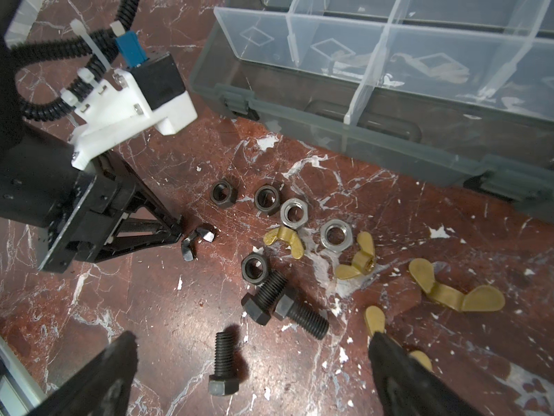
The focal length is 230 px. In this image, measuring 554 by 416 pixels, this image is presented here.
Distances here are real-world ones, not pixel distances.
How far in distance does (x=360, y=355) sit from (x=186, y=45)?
0.359 metres

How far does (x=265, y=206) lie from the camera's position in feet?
0.719

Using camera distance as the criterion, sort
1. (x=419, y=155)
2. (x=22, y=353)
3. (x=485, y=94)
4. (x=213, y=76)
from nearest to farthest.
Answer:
(x=419, y=155)
(x=485, y=94)
(x=213, y=76)
(x=22, y=353)

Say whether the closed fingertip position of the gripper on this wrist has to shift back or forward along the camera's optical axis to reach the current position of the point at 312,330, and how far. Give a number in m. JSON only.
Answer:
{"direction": "forward", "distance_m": 0.084}

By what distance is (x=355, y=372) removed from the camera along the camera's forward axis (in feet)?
0.591

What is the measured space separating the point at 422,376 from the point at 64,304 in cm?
35.4

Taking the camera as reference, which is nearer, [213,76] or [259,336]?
[259,336]

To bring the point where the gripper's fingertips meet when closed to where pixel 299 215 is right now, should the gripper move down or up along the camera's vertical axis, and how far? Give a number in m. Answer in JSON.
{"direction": "up", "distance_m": 0.044}

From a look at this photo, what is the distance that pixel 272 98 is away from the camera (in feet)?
0.789

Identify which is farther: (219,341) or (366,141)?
(219,341)

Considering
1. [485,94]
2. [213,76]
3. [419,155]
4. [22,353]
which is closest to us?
[419,155]

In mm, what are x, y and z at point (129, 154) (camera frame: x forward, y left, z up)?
(274, 185, 63)

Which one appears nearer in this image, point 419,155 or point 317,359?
point 419,155

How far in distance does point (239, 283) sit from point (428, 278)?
14.5 centimetres

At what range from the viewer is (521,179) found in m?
0.141

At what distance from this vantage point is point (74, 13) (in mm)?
367

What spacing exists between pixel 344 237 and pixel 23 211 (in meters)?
0.220

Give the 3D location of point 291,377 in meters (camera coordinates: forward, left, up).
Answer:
(0.188, -0.011, -0.126)

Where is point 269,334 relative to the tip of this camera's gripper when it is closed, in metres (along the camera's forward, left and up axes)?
(0.105, -0.005, -0.048)

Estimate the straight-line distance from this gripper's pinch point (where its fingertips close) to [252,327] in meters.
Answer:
0.118

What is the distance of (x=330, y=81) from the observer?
0.228m

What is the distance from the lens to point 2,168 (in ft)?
0.360

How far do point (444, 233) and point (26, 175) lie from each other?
10.80 inches

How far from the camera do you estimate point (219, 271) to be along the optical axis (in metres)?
0.218

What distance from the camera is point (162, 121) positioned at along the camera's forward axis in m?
0.157

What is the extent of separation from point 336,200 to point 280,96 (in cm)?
11.4

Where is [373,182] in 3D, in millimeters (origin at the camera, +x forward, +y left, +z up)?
(204, -78, 20)
